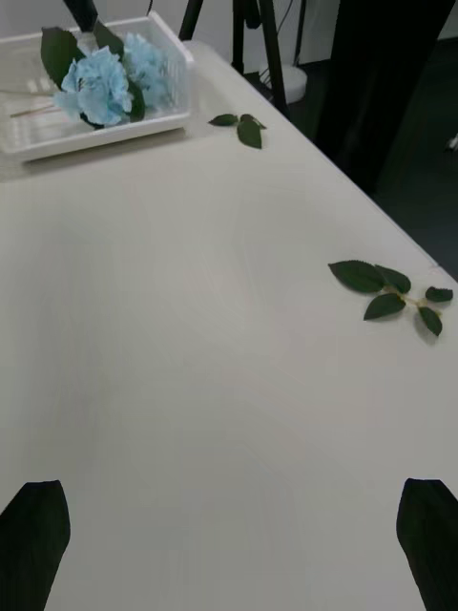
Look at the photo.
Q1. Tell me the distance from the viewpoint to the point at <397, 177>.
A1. 71.5 in

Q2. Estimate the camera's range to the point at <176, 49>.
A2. 26.5 in

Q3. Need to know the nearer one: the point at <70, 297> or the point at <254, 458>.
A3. the point at <254, 458>

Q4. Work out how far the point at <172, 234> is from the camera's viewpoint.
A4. 21.9 in

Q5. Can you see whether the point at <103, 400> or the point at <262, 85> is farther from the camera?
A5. the point at <262, 85>

